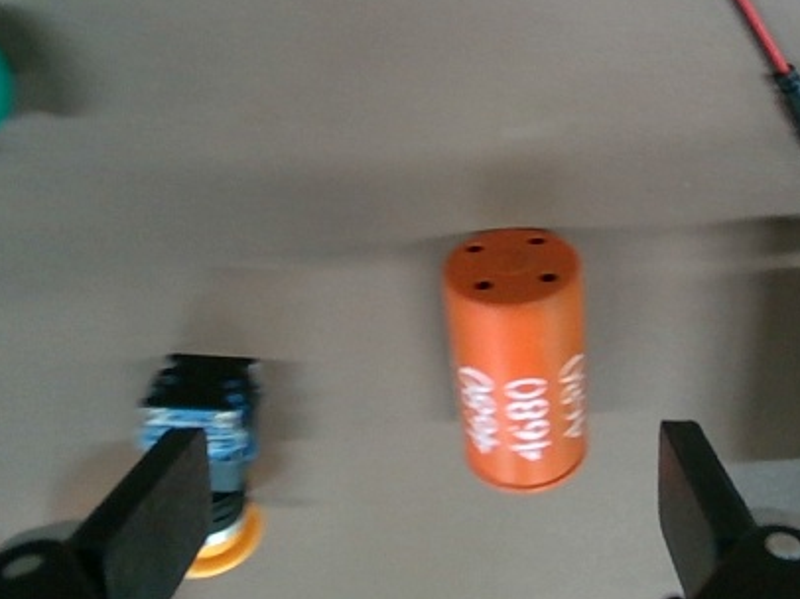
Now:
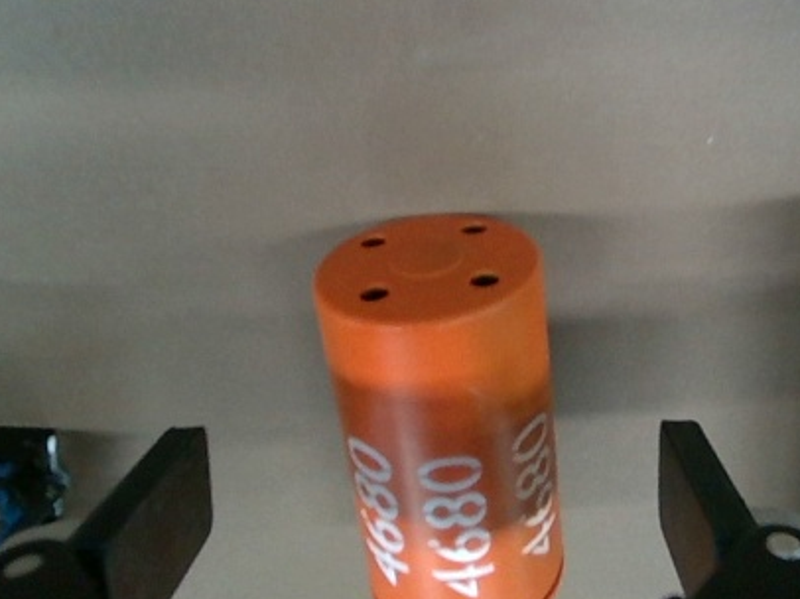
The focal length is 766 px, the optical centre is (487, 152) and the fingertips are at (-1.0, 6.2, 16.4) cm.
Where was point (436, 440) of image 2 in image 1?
[518, 370]
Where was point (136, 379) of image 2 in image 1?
[310, 327]
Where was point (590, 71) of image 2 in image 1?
[610, 144]
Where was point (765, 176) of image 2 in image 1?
[722, 206]
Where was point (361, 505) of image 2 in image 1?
[464, 407]
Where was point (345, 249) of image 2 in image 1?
[458, 252]
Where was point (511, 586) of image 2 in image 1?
[555, 455]
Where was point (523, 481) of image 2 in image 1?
[565, 394]
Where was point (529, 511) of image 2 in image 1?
[568, 411]
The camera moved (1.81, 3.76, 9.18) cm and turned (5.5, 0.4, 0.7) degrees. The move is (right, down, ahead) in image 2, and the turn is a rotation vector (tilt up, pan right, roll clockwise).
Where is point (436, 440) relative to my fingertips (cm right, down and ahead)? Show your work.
In image 1: (518, 370)
Lens distortion: small
Without the rotation = (518, 370) rotated by (-5.5, -0.4, -0.7) degrees = (517, 452)
Parallax in x = 517 - 436 = 81 px
Pixels from centre = 517 - 487 = 30 px
Depth = (focal length * move right - pixels from centre * move ahead) / parallax = (766 * 1.81 - 30 * 9.18) / 81 = (1386.46 - 275.4) / 81 = 1111.06 / 81 = 13.7 cm
Right of the camera = (x - centre x) * depth / focal length = (436 - 487) * 13.7 / 766 = -0.9 cm
Down from the camera = (y - centre y) * depth / focal length = (440 - 152) * 13.7 / 766 = 5.2 cm
Offset = (right, down, depth) - fingertips = (-0.9, 5.2, 13.7) - (-1.0, 6.2, 16.4) = (0.1, -1.0, -2.7) cm
Between the fingers? maybe
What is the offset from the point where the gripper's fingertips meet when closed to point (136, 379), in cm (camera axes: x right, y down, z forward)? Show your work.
In image 1: (310, 327)
Lens distortion: small
Without the rotation = (310, 327) rotated by (-5.5, -0.4, -0.7) degrees = (302, 409)
Parallax in x = 302 - 136 = 166 px
Pixels from centre = 302 - 487 = -185 px
Depth = (focal length * move right - pixels from centre * move ahead) / parallax = (766 * 1.81 - (-185) * 9.18) / 166 = (1386.46 - (-1698.3)) / 166 = 3084.76 / 166 = 18.6 cm
Right of the camera = (x - centre x) * depth / focal length = (136 - 487) * 18.6 / 766 = -8.5 cm
Down from the camera = (y - centre y) * depth / focal length = (379 - 152) * 18.6 / 766 = 5.5 cm
Offset = (right, down, depth) - fingertips = (-8.5, 5.5, 18.6) - (-1.0, 6.2, 16.4) = (-7.5, -0.7, 2.2) cm
Between the fingers? no
